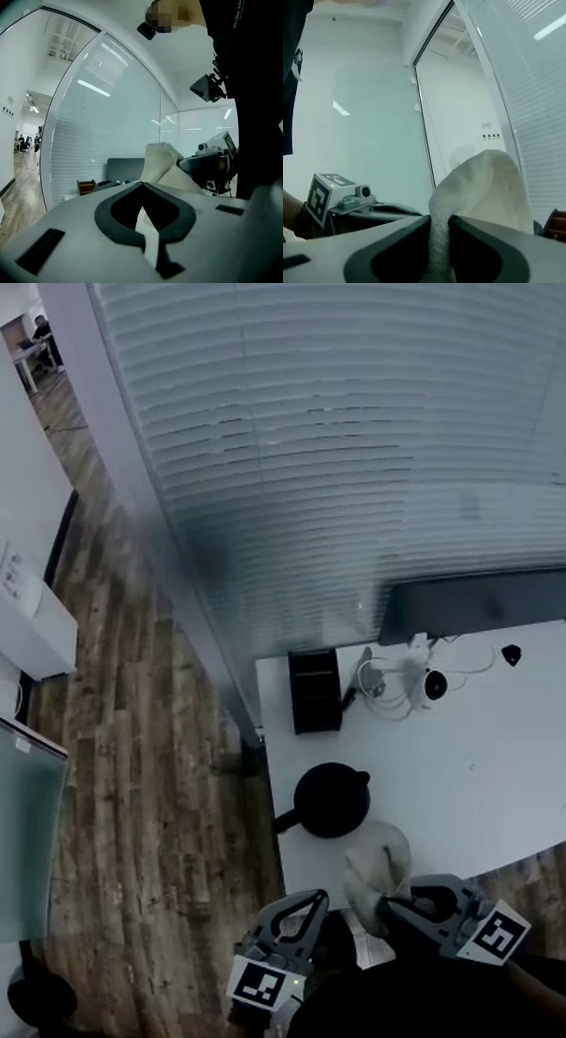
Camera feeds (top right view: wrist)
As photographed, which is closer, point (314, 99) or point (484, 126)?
point (314, 99)

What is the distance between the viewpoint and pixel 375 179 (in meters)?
1.256

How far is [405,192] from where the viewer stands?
1299mm

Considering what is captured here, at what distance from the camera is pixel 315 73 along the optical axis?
132.6 centimetres

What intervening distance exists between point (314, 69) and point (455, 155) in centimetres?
196.8

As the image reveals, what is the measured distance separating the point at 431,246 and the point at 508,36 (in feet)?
2.831

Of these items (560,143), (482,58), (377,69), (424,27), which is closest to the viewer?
(560,143)

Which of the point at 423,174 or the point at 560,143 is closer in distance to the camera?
the point at 560,143

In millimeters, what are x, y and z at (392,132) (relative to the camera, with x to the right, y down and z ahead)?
(-323, -90, 1407)

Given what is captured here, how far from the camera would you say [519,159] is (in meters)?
0.547

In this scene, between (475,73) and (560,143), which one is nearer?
(560,143)

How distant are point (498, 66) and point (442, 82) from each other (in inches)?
53.75

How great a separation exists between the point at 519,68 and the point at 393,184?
1.289m

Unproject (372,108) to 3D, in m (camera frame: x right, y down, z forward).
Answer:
(-0.536, -0.343, 1.413)

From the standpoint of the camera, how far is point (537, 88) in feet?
1.529

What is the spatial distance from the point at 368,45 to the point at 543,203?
2.287 m

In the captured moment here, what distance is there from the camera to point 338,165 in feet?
3.927

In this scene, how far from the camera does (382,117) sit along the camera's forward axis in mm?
1416

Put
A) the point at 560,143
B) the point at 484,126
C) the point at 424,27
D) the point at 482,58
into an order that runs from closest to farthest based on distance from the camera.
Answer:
1. the point at 560,143
2. the point at 482,58
3. the point at 424,27
4. the point at 484,126

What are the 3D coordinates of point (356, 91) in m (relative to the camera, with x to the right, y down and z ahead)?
(-0.726, -0.534, 1.413)

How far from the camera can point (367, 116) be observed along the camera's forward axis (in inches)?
54.30

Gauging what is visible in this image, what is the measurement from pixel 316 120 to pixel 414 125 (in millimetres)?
996

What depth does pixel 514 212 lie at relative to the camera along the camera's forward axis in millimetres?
117
